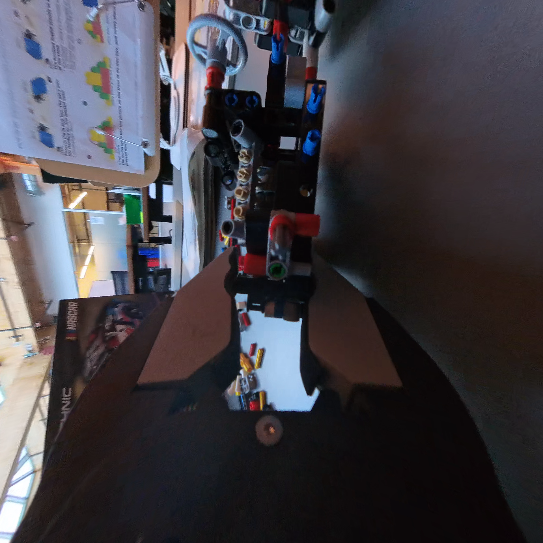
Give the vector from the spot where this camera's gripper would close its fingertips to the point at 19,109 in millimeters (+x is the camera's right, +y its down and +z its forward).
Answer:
(-446, -271, 251)

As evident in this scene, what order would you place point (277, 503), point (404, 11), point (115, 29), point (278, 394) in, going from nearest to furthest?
point (277, 503)
point (404, 11)
point (278, 394)
point (115, 29)

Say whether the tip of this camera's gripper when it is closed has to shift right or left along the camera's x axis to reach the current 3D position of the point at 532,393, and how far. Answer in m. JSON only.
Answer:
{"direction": "right", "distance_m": 0.079}

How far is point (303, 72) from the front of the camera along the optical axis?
0.324 ft

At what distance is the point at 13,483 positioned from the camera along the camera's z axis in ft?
14.925

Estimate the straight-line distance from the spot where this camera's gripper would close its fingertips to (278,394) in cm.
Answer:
12.8

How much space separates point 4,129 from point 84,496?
0.663 metres

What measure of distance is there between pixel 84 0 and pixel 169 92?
0.274 m

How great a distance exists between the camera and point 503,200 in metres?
0.072

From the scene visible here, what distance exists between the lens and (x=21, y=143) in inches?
16.55

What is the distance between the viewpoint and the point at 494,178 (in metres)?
0.074

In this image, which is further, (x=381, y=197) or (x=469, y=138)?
(x=381, y=197)

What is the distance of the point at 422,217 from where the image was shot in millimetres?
93

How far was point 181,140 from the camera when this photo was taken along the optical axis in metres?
0.400

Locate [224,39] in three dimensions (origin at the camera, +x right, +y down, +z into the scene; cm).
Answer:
(-2.1, -10.2, 10.0)

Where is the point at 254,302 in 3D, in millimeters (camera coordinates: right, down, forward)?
(-7, 14, 101)

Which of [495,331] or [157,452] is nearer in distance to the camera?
[157,452]

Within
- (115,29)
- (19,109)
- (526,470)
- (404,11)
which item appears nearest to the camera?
(526,470)

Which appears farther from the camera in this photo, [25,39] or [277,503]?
[25,39]

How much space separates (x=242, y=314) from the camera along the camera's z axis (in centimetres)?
24.8

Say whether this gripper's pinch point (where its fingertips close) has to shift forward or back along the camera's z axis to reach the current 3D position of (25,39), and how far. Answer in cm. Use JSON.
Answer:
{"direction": "forward", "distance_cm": 22.0}

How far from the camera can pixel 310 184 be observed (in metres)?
0.092

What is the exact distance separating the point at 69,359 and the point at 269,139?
0.650m

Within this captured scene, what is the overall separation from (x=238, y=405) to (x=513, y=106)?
11.82 inches

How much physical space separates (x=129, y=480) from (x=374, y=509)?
45mm

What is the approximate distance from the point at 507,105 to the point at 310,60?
85 mm

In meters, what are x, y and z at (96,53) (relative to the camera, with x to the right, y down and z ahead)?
(-0.289, -0.361, 0.377)
